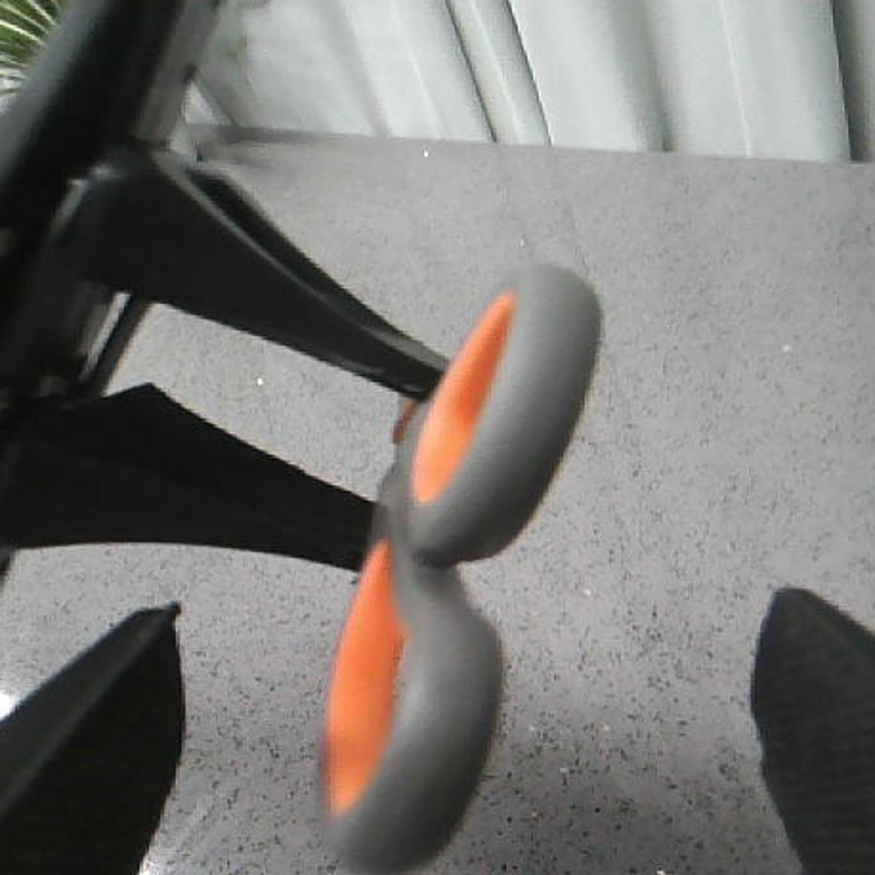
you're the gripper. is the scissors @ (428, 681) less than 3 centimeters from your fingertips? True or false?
true
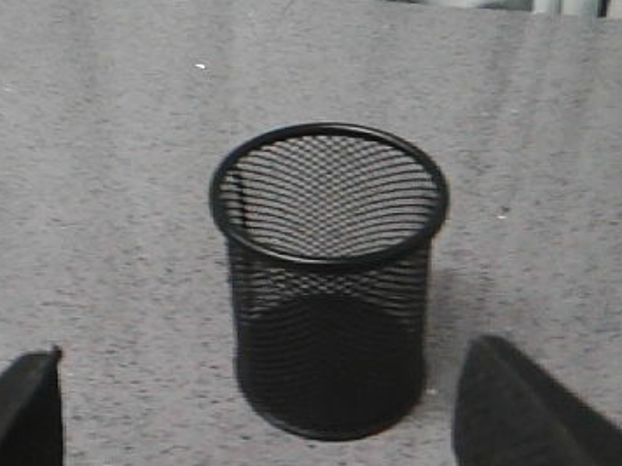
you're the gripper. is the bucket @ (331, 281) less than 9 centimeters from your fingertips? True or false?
false
